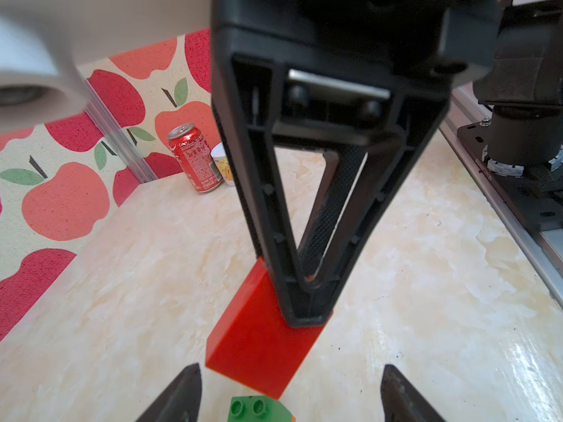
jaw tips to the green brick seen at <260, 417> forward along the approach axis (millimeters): 31
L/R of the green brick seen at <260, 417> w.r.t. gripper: left
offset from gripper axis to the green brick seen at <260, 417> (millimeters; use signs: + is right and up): [-19, -81]
